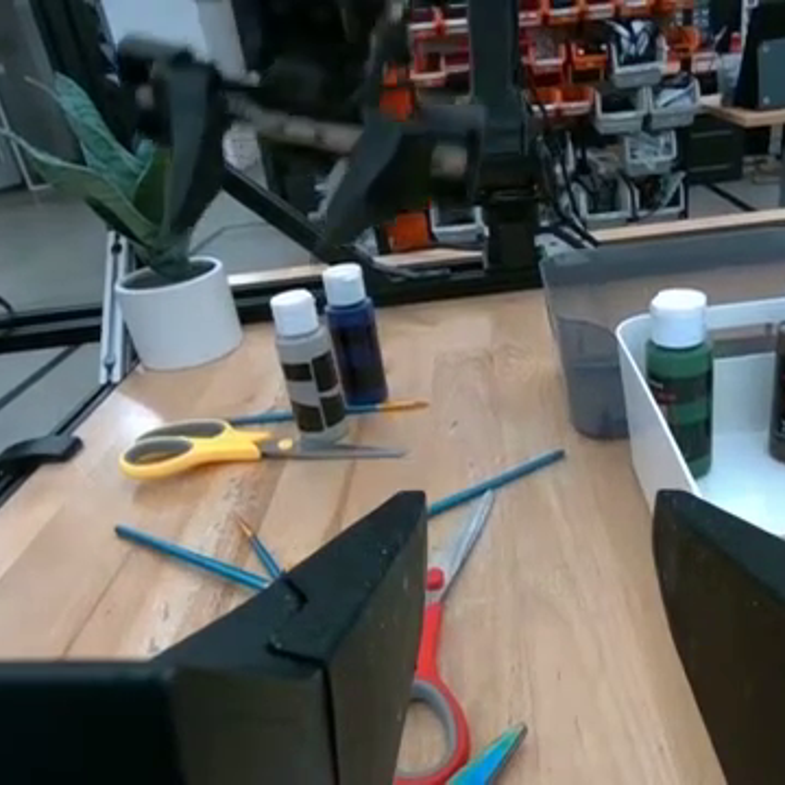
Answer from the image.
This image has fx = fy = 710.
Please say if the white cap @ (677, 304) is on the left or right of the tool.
The lateral correction needed for the white cap @ (677, 304) is to the right.
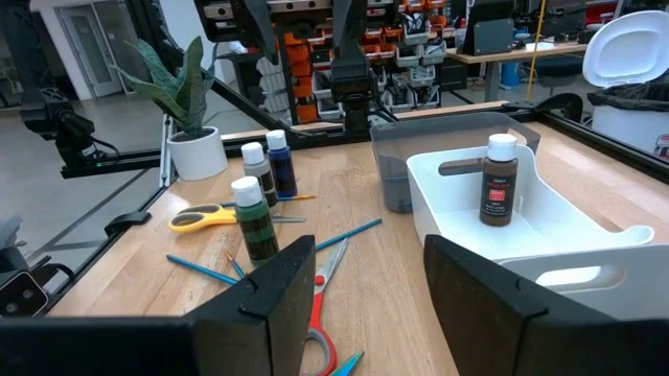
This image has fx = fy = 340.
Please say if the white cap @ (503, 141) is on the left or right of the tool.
The lateral correction needed for the white cap @ (503, 141) is to the right.
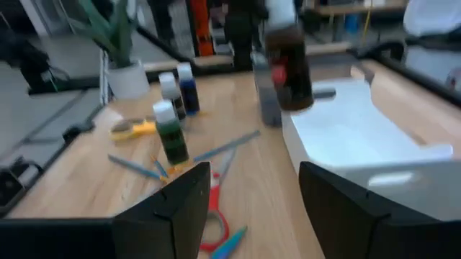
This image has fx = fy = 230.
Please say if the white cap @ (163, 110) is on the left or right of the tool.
The lateral correction needed for the white cap @ (163, 110) is to the left.
